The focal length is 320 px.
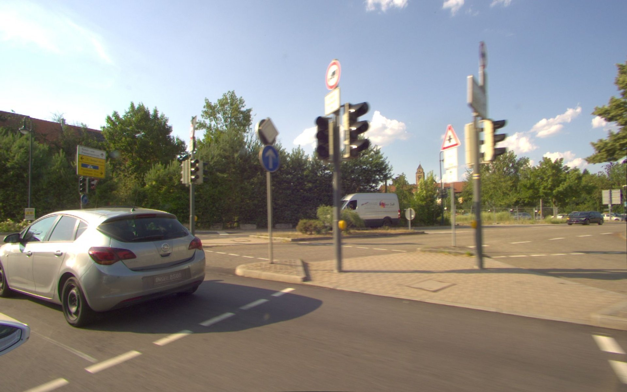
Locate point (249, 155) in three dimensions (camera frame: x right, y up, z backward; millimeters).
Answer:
(-4762, 3286, -23794)

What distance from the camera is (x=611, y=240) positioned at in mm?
13773

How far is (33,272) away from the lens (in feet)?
15.1

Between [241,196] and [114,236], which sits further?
[241,196]

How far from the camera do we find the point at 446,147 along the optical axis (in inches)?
414

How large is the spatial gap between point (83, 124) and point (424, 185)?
117ft

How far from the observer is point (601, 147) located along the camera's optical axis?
54.4ft

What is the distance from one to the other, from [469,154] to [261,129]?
16.2 ft

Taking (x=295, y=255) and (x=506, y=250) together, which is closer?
(x=295, y=255)

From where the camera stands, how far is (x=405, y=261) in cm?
831

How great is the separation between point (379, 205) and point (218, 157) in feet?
40.9

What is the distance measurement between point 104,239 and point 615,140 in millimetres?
21496

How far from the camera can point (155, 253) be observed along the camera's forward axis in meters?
4.04

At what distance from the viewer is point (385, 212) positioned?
23231 mm

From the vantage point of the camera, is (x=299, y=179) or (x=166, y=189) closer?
(x=166, y=189)

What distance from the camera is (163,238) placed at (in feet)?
13.7

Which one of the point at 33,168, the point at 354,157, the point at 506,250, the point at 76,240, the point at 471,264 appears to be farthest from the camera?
the point at 33,168

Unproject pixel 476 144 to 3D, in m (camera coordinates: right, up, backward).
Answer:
(3.72, 1.27, -7.35)

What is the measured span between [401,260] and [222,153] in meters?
17.7

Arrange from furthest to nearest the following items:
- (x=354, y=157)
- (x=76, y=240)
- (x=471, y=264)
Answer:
(x=471, y=264) > (x=354, y=157) > (x=76, y=240)

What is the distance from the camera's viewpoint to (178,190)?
23.1m

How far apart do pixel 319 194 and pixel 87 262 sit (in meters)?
22.7

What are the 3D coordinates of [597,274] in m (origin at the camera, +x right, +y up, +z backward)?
(6.05, -1.49, -6.84)
